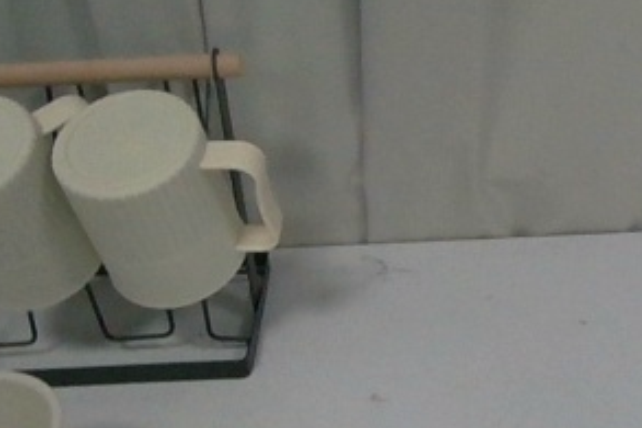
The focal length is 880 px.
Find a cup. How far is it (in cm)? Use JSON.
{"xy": [141, 172], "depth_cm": 42.0}
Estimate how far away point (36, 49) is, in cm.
54.5
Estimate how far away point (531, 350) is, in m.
0.535
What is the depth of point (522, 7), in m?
0.535
